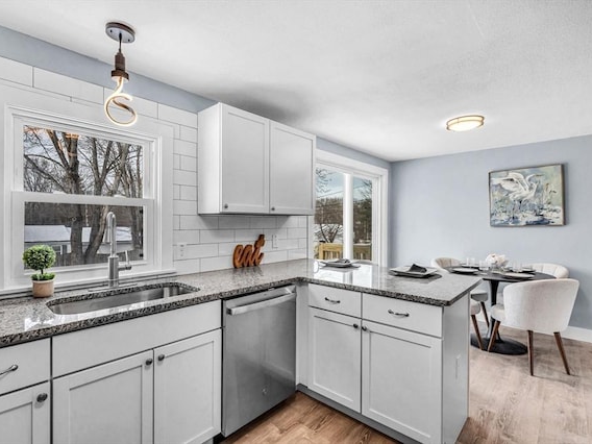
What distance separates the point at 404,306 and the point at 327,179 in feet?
8.20

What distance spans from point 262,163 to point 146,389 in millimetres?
1695

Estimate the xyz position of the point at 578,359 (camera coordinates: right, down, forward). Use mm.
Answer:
(2666, 1294, 3110)

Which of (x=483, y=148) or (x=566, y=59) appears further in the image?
(x=483, y=148)

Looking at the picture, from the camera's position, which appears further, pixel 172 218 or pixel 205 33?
pixel 172 218

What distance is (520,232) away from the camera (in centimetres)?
401

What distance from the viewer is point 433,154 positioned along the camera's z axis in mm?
4584

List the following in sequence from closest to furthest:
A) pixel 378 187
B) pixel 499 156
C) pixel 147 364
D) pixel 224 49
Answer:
pixel 147 364 < pixel 224 49 < pixel 499 156 < pixel 378 187

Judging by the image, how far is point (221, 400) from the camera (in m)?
1.78

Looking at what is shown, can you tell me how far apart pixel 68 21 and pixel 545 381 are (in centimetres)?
400

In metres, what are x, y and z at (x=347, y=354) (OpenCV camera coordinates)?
(0.32, 0.83, 2.02)

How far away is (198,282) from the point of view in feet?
6.75

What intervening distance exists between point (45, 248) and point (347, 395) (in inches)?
75.3

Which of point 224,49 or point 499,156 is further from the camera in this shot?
point 499,156

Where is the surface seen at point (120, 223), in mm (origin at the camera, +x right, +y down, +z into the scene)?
(-1179, 11, 2116)

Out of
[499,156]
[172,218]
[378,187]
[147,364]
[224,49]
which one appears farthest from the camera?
[378,187]

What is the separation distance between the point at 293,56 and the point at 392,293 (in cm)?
151

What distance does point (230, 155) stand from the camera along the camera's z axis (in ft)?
7.59

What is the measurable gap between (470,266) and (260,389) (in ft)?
9.03

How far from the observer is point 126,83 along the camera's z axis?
6.79ft

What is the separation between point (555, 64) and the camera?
6.64ft

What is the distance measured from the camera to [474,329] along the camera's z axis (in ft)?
11.5

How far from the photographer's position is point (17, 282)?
64.9 inches
